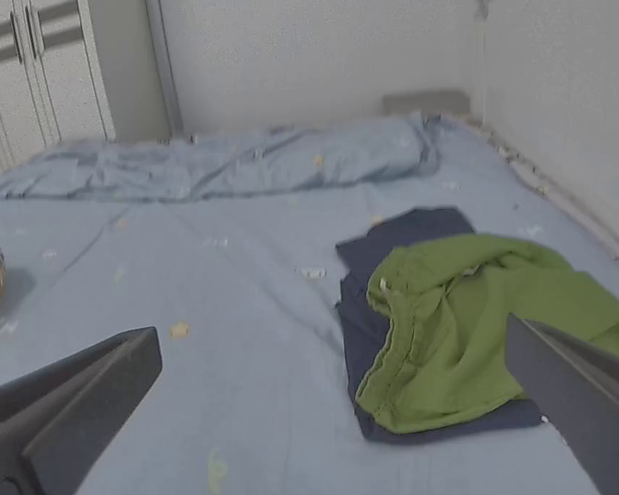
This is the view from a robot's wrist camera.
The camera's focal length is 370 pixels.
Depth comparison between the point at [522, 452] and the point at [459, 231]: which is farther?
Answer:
the point at [459, 231]
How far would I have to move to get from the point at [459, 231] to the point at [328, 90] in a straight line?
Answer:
136.2 centimeters
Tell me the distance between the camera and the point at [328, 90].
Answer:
178.1 centimeters
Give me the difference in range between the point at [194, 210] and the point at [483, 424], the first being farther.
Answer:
54.3 centimeters
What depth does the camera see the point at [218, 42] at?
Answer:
169.8 centimeters
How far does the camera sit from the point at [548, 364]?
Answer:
7.8 centimeters
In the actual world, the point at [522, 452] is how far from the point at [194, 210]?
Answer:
80.8 centimeters
